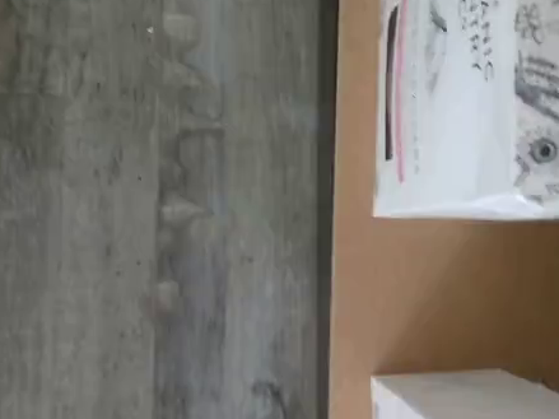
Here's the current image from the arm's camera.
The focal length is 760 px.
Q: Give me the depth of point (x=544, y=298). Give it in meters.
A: 0.391 m
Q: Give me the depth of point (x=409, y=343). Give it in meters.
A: 0.386 m
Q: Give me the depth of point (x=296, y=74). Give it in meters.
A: 0.459 m
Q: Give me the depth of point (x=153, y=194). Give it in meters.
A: 0.447 m
